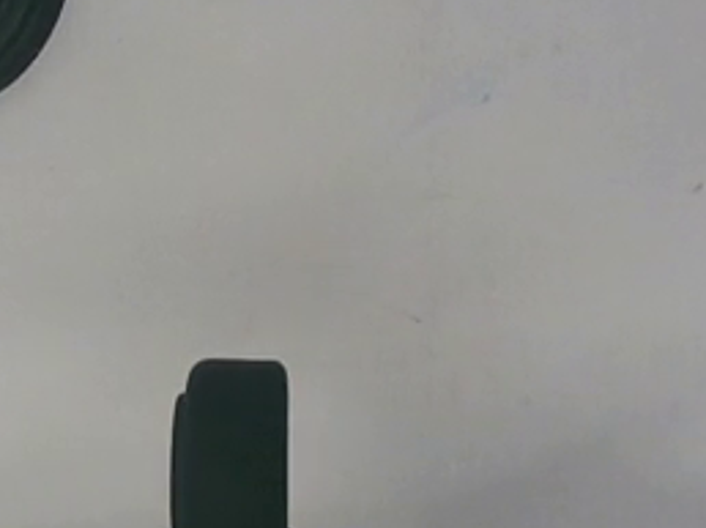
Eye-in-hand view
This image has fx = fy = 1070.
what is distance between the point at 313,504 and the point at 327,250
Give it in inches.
about 3.6 in
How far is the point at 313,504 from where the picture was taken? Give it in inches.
about 14.9 in
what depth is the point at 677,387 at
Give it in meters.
about 0.340 m
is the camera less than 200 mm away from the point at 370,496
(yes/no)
no
